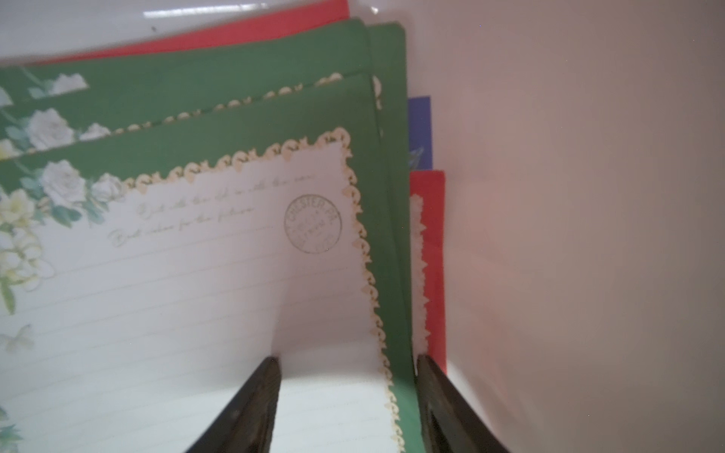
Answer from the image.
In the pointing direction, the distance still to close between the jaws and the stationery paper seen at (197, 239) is 1.1 centimetres.
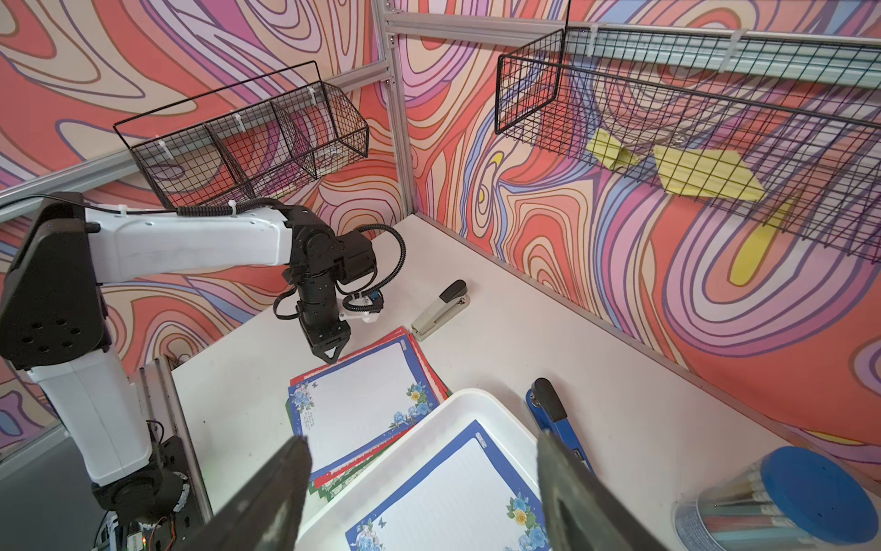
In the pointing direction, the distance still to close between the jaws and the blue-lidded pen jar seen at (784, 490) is 10.6 centimetres.
